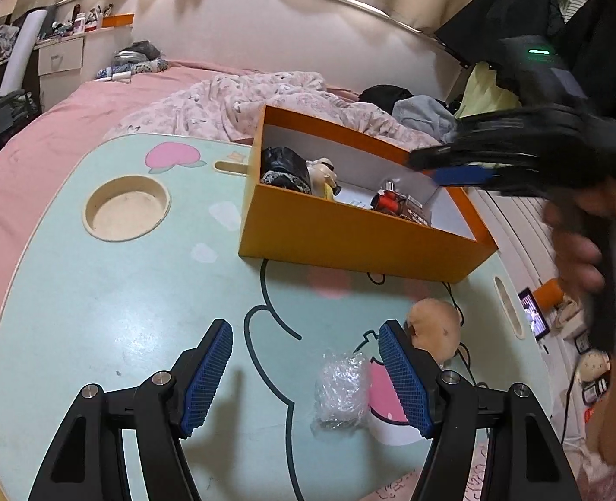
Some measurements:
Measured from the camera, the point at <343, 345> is 17.5 cm away.
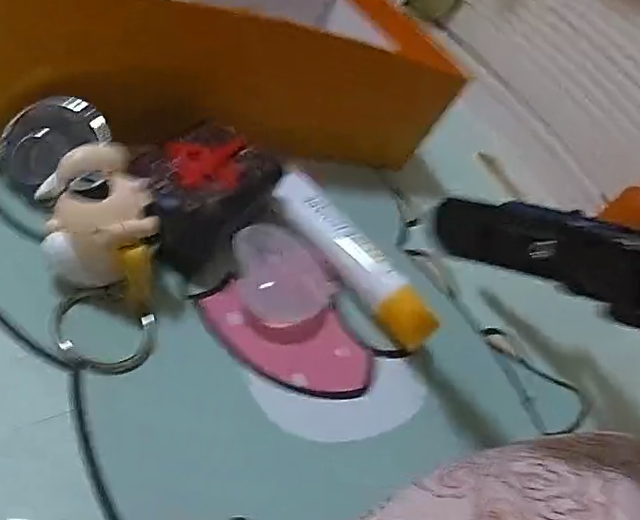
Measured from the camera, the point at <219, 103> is 22.5 cm away.
